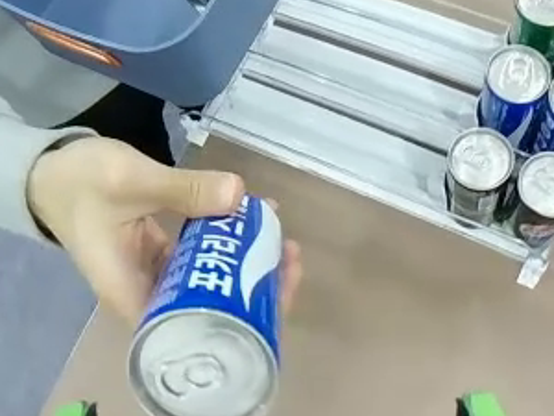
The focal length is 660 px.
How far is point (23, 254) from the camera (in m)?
1.699
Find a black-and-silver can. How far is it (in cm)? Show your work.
Location: (481, 159)
Edge pixels: (448, 164), (504, 183)
Span in pixels = sqrt((504 - 448)^2 + (183 - 164)^2) = 59 px
Physical span ≈ 4.6 cm
Distance = focal length * physical span / span in pixels = 660 * 4.6 / 59 = 51.5 cm
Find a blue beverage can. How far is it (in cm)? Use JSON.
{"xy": [517, 73], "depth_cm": 49.4}
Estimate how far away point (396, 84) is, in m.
0.660
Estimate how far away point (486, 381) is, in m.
0.561
